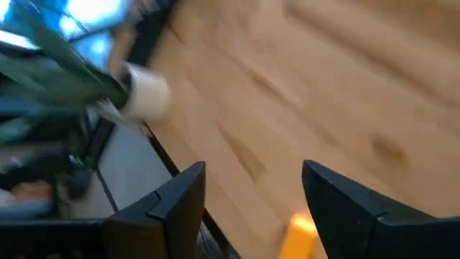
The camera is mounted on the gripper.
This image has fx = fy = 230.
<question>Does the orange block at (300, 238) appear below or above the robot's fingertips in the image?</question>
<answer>below</answer>
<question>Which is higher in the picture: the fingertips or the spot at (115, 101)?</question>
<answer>the spot at (115, 101)</answer>
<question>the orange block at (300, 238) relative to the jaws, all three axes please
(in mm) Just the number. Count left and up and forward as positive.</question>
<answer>(-69, -165, 122)</answer>
